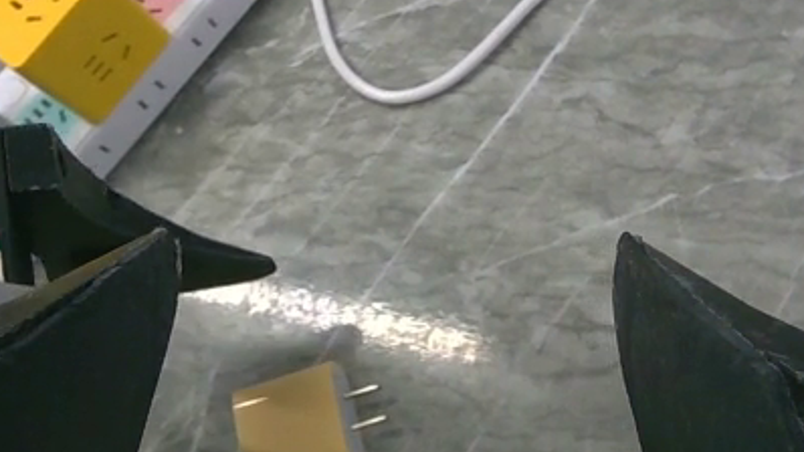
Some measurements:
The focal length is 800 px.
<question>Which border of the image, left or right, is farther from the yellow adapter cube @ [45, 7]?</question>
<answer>right</answer>
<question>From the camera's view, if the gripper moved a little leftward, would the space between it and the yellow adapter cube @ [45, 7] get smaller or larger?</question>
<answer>smaller</answer>
